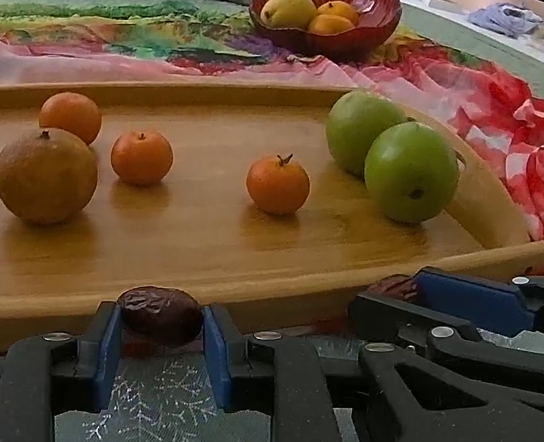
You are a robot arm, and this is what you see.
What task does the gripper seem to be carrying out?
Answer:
It seems to be moving a small dark brown, wrinkled item at the edge of a wooden tray of fruit.
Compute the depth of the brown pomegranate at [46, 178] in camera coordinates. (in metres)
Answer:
0.221 meters
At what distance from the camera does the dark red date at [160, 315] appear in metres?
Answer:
0.144 meters
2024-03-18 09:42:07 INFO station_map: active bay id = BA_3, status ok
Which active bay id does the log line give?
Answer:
BA_3
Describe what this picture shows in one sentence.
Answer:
A gripper with dark blue fingers holds a small dark brown item in front of a wooden tray with green apples, small orange citrus fruits and a larger brownish round fruit, with a colorful cloth and a red bowl of fruit behind it.
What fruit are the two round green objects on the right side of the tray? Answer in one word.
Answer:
Apples
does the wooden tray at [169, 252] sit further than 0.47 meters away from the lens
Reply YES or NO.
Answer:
NO
